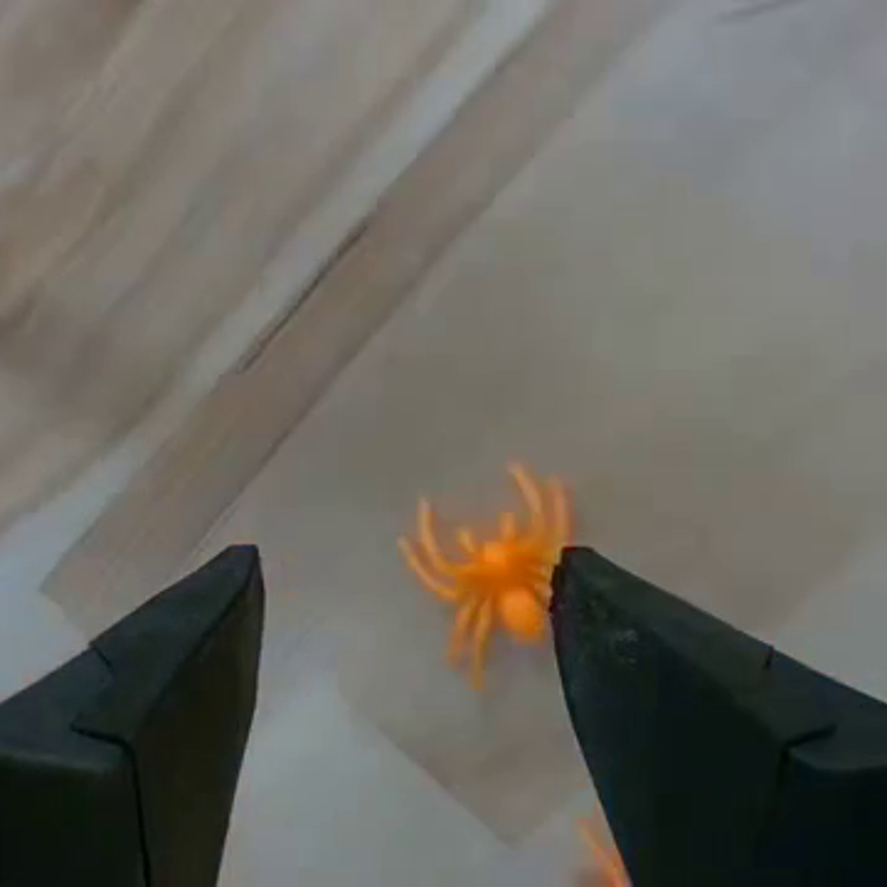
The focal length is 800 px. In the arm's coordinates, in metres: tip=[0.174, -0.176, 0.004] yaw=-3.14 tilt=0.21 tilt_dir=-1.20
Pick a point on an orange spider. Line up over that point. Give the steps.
Orange spider: pixel (489, 575)
Where the gripper would land: (415, 555)
Offset right in the image: about 0.011 m
Offset up in the image: about -0.003 m
Image right, in the arm's axes = (cos(yaw), sin(yaw)) = (cos(-3.14), sin(-3.14)) = (-1.000, -0.002)
Image up, in the arm's axes = (-sin(yaw), cos(yaw)) = (0.002, -1.000)
Move = offset right * image right + offset up * image up = 0.011 * (-1.000, -0.002) + (-0.003) * (0.002, -1.000) = (-0.011, 0.003) m
Target = tip + move = (0.174, -0.176) + (-0.011, 0.003) = (0.163, -0.173) m
Length of the move = sqrt((-0.011)^2 + 0.003^2) = 0.011 m
Lined up already (within 0.02 m)? 0.011 < 0.02, so yes
